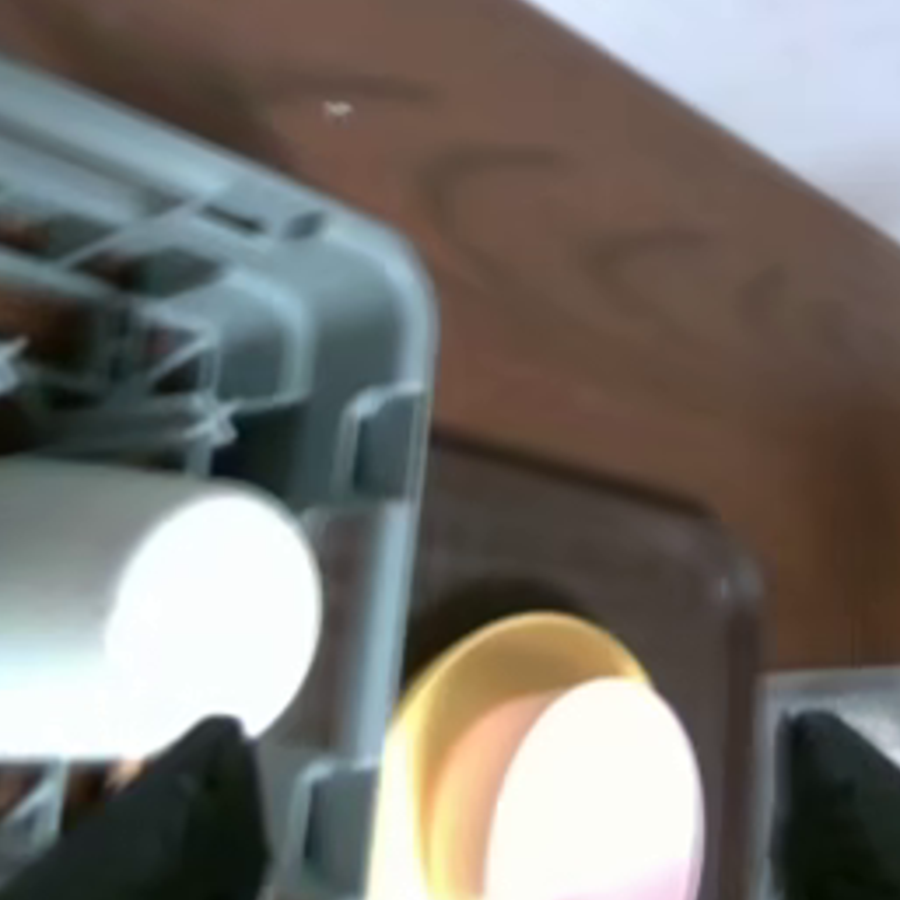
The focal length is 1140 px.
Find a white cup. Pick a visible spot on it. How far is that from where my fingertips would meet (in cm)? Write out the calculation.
Where the fingertips would meet: pixel (494, 772), depth ≈ 9.5 cm
White cup: pixel (120, 579), depth ≈ 22.7 cm
Forward = object depth − fingertip depth = 22.7 − 9.5 = 13.2 cm
Right of the fingertips ≈ -7.6 cm
Down from the fingertips ≈ 0.8 cm
Total distance = √(forward² + right² + down²) = √(13.2² + (-7.6)² + 0.8²) = 15.3 cm
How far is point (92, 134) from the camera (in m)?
0.243
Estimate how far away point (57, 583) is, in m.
0.233
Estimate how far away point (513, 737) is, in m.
0.423
